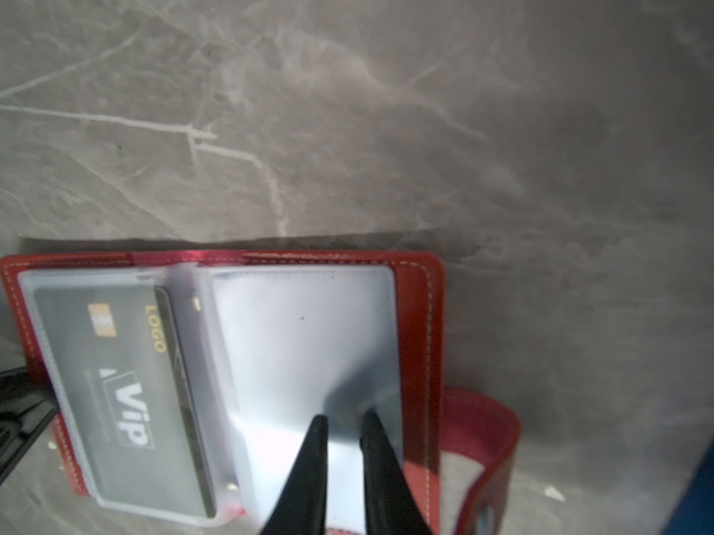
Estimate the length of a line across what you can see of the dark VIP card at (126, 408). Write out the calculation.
Actual span ~ 8.3 cm
Edges: (98, 286), (149, 508)
Span in the image = sqrt((149 - 98)**2 + (508 - 286)**2) = 228 px
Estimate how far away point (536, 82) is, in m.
0.064
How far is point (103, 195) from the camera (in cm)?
9.5
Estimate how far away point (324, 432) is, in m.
0.085
